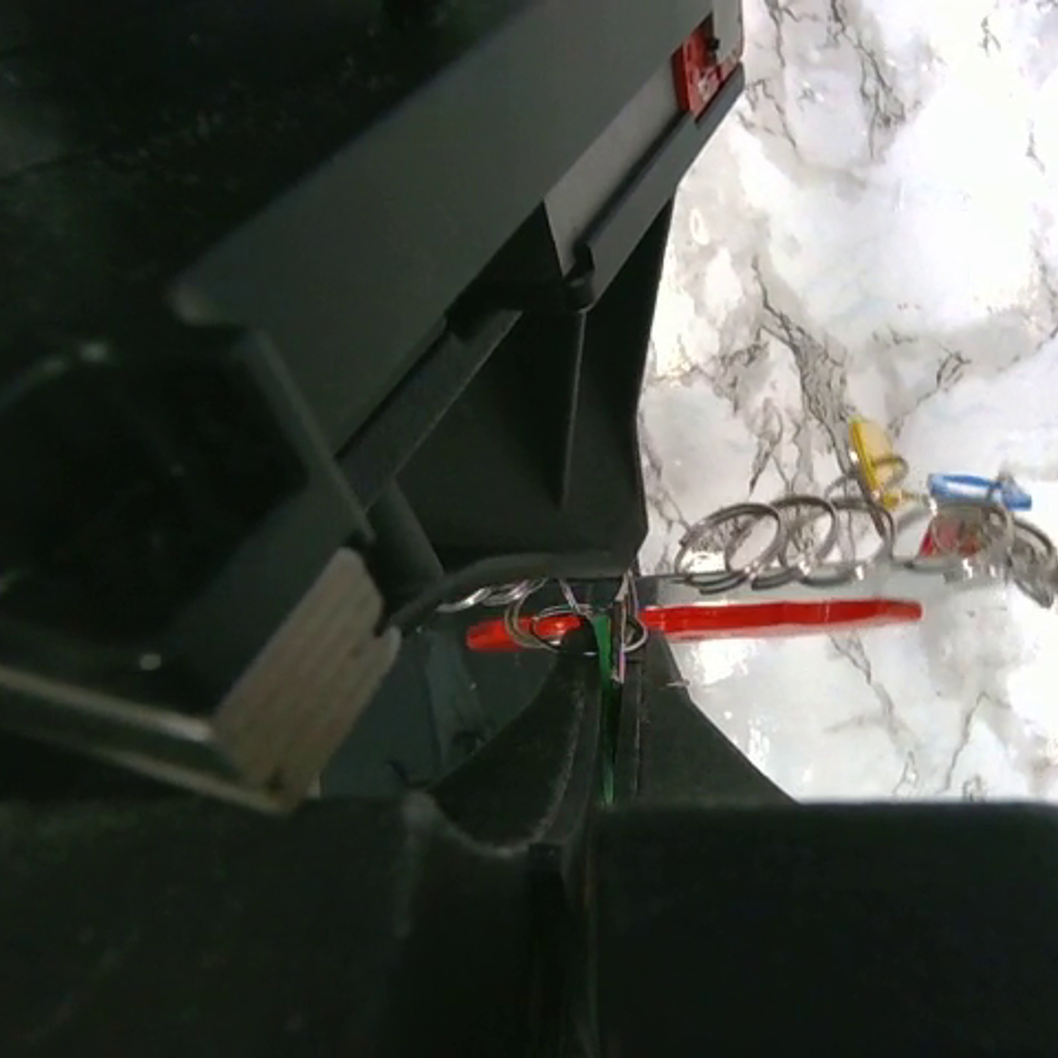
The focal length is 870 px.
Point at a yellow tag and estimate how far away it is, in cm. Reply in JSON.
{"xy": [882, 468], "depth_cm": 30.9}
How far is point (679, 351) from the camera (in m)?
0.324
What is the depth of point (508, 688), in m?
0.360
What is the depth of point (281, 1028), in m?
0.029
